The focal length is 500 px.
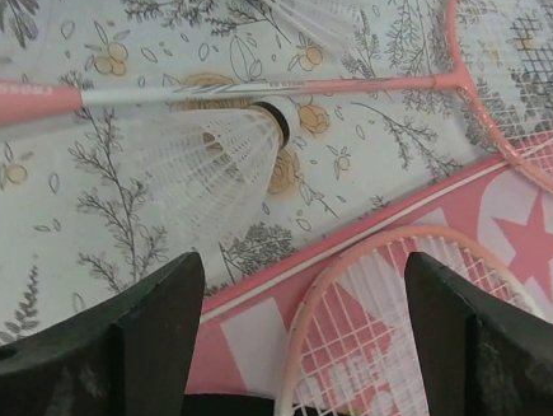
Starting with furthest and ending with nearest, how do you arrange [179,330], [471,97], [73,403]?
[471,97]
[179,330]
[73,403]

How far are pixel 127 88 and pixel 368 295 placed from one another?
6.00 inches

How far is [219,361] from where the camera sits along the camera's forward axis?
0.702 feet

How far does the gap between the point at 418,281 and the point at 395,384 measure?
0.447ft

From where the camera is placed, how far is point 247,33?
0.872 feet

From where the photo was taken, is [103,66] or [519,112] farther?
[519,112]

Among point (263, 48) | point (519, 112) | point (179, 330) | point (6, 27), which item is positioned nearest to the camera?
point (179, 330)

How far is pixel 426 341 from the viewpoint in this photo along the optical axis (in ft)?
0.40

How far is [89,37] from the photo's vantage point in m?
0.23

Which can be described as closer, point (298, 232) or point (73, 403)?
point (73, 403)

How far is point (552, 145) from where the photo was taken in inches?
12.80

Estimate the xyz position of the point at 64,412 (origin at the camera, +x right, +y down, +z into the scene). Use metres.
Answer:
(-0.028, 0.027, 0.068)

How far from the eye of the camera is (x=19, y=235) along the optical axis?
205 millimetres

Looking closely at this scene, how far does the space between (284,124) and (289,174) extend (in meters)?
0.03

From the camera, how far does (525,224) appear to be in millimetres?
304

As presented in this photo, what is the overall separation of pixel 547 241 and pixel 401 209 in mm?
116

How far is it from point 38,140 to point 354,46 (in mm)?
180

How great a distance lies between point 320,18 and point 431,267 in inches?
8.02

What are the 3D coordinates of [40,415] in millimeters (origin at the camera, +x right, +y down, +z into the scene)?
(-29, 25, 63)

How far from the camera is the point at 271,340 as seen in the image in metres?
0.23

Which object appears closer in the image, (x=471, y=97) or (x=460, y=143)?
(x=471, y=97)

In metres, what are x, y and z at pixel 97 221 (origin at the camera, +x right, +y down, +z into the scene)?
(-0.076, 0.006, 0.217)

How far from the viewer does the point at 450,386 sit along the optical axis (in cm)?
10.2
